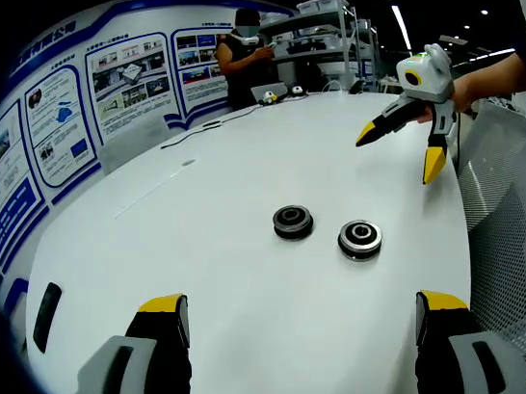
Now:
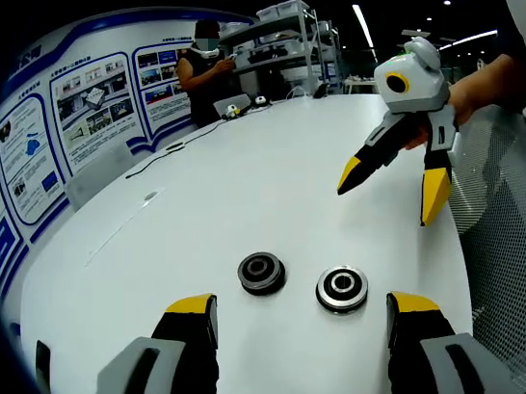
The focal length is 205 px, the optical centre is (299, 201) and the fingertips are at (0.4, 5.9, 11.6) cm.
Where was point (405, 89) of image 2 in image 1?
[418, 83]
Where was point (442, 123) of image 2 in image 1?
[444, 114]
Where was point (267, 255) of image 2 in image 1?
[299, 207]
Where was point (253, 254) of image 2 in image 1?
[287, 206]
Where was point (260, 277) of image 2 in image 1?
[292, 222]
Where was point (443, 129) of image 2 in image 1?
[444, 118]
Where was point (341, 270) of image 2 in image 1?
[360, 223]
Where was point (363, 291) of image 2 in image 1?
[378, 240]
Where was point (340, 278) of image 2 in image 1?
[359, 228]
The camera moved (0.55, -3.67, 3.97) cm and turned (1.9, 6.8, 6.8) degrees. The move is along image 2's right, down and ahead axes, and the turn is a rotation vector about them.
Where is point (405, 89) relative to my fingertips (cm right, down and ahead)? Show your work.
Match in image 1: (418, 83)
Lens distortion: too large to triangulate
Estimated depth ≈ 16.8 cm
Right of the camera ≈ 11.0 cm
Down from the camera ≈ -11.7 cm
From the fingertips = (right, down, depth) − fingertips = (11.0, -11.7, 16.8) − (0.4, 5.9, 11.6) = (10.6, -17.6, 5.2) cm
Between the fingers? no
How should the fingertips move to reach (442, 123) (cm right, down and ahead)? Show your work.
Match in image 1: (444, 114)
Lens distortion: too large to triangulate
Estimated depth ≈ 15.5 cm
Right of the camera ≈ 14.1 cm
Down from the camera ≈ -7.7 cm
From the fingertips = (right, down, depth) − fingertips = (14.1, -7.7, 15.5) − (0.4, 5.9, 11.6) = (13.7, -13.6, 3.9) cm
Between the fingers? no
